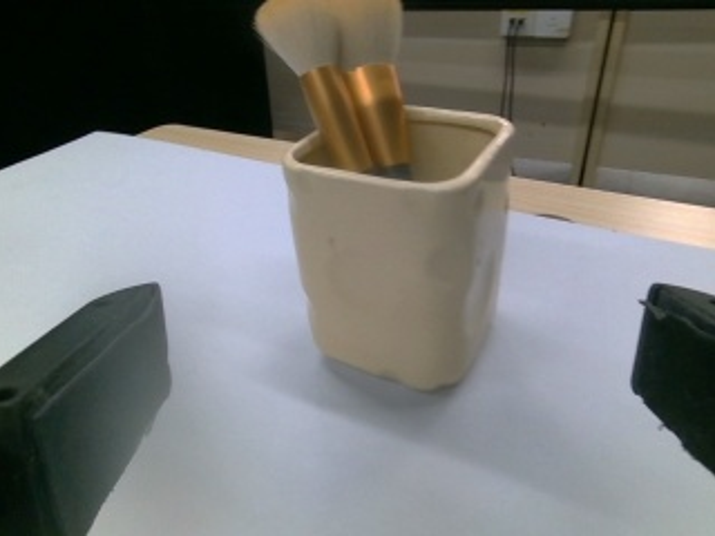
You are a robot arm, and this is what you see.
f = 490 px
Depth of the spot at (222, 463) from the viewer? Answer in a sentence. Measured from the camera, the spot at (222, 463) is 20.7 centimetres away.
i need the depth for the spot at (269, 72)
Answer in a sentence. From the viewpoint of this photo, the spot at (269, 72) is 168.2 centimetres away.
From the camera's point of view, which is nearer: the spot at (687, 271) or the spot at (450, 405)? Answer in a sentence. Looking at the spot at (687, 271) and the spot at (450, 405), the camera sits closer to the spot at (450, 405).
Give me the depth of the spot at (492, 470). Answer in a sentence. The distance between the lens and the spot at (492, 470) is 19.5 centimetres.
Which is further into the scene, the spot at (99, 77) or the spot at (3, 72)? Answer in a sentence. Of the spot at (99, 77) and the spot at (3, 72), the one sitting further away is the spot at (99, 77).
